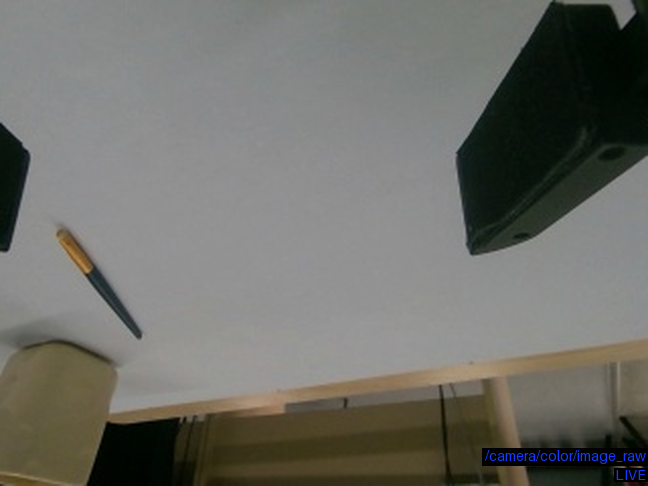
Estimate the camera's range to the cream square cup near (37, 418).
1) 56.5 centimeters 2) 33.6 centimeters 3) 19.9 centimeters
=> 2
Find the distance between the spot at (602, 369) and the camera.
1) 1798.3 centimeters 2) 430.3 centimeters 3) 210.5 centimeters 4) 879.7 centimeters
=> 3
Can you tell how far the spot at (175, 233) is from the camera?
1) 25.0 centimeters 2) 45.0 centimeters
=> 1
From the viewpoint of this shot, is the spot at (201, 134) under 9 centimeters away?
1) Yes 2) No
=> 2
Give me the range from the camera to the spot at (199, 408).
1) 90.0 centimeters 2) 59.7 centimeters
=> 2
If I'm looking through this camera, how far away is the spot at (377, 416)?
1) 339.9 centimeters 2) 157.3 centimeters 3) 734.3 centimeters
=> 2
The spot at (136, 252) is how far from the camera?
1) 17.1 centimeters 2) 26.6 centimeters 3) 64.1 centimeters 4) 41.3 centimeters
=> 2
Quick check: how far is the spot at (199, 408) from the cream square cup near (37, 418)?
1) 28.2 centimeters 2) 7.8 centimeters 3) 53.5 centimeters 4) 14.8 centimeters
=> 1
